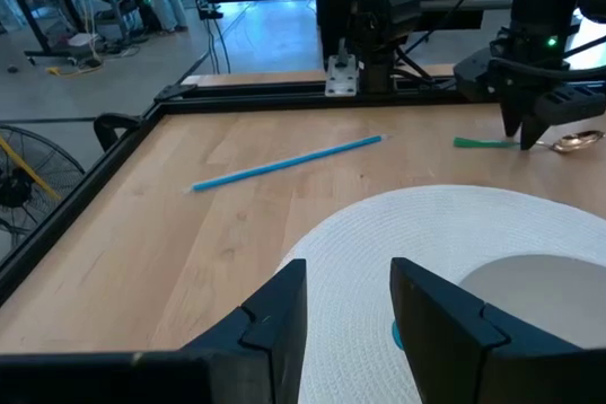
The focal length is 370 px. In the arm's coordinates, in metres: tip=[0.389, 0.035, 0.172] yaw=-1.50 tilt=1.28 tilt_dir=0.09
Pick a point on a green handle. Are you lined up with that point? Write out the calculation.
Green handle: pixel (463, 142)
Going straight down, the gripper lands: below the image
Error right in the image ≈ 0.179 m
Error up in the image ≈ 0.362 m
Image right, in the arm's axes = (cos(yaw), sin(yaw)) = (cos(-1.50), sin(-1.50)) = (0.071, -0.997)
Image up, in the arm's axes = (-sin(yaw), cos(yaw)) = (0.997, 0.071)
Move = error right × image right + error up × image up = 0.179 × (0.071, -0.997) + 0.362 × (0.997, 0.071) = (0.374, -0.153) m
Target = tip + move = (0.389, 0.035) + (0.374, -0.153) = (0.763, -0.118) m
Length of the move = √(0.374² + (-0.153)²) = 0.404 m
Lined up (within 0.02 m)? 0.404 ≥ 0.02, so no
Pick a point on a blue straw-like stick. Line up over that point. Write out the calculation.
Blue straw-like stick: pixel (268, 168)
Going straight down, the gripper lands: below the image
Error right in the image ≈ -0.079 m
Error up in the image ≈ 0.329 m
Image right, in the arm's axes = (cos(yaw), sin(yaw)) = (cos(-1.50), sin(-1.50)) = (0.071, -0.997)
Image up, in the arm's axes = (-sin(yaw), cos(yaw)) = (0.997, 0.071)
Move = error right × image right + error up × image up = -0.079 × (0.071, -0.997) + 0.329 × (0.997, 0.071) = (0.322, 0.102) m
Target = tip + move = (0.389, 0.035) + (0.322, 0.102) = (0.711, 0.137) m
Length of the move = √(0.322² + 0.102²) = 0.338 m
Lined up already (within 0.02 m)? 0.338 ≥ 0.02, so no
